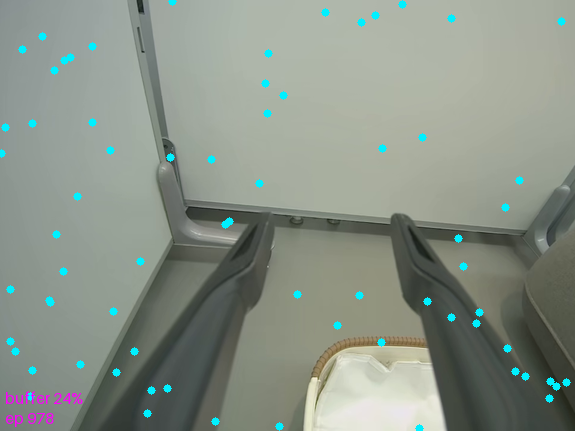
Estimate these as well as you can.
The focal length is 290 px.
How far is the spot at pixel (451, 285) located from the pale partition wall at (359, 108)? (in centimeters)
Approximately 55.8cm.
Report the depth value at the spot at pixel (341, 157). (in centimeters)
The camera is 63.2cm from the spot at pixel (341, 157).
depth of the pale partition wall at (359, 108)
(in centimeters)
Estimated at 56.2cm.
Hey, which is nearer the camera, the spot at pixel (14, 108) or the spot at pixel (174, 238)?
That would be the spot at pixel (14, 108).
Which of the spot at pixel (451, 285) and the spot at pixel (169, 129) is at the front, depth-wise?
The spot at pixel (451, 285).
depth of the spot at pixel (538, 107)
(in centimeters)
Around 52.9cm.
